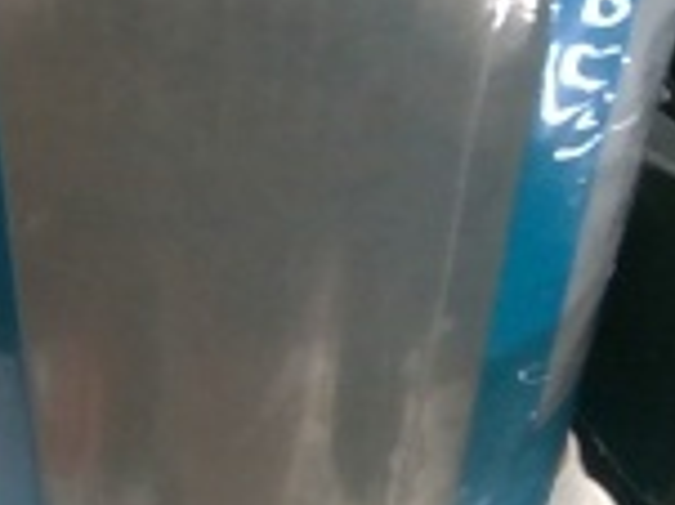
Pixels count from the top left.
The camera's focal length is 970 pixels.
Guess how far pixel 239,475 is from the lens.
~7.7 centimeters
Where along the depth axis is pixel 561,15, counting from the camera?
~6.8 centimeters
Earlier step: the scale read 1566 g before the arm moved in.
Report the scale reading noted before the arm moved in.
The scale read 1566 g.
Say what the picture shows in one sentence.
The picture is a blurry close-up of a shiny grey surface with blue edges, apparently covered in clear plastic, against a dark area on the right.
What's the range from the camera to the spot at 261,225?
~6.7 centimeters
Find the distance between pixel 467,105 and the camera.
~6.7 centimeters
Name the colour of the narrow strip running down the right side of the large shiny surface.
Blue
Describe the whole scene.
A shiny grey surface fills most of the blurry view, with blue strips along its left and right sides. Clear, glossy plastic with bright reflections seems to cover the right side. Beyond it on the right is a dark area, with a small pale patch near the bottom.
